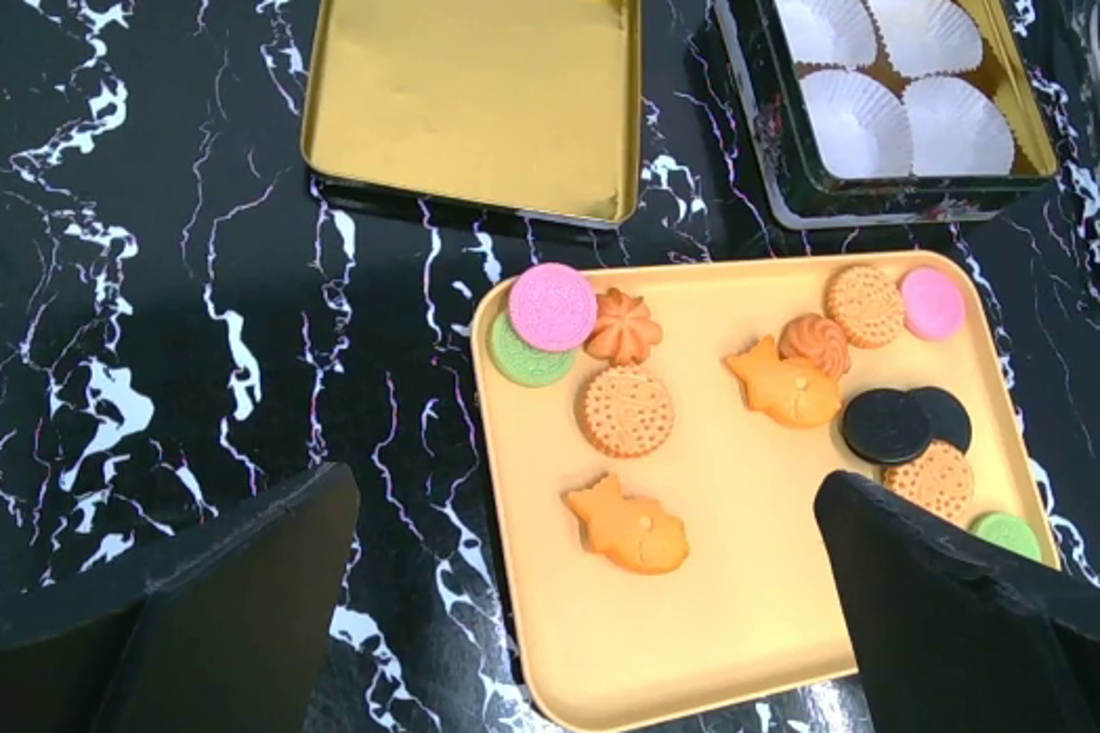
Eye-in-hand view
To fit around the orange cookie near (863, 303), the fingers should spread 4.9 centimetres.
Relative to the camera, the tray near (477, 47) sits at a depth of 45.6 centimetres.
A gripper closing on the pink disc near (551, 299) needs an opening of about 4.3 centimetres.
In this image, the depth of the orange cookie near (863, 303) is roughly 46.4 centimetres.
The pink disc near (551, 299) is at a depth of 40.4 centimetres.
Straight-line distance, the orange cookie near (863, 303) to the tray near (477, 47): 26.1 centimetres.
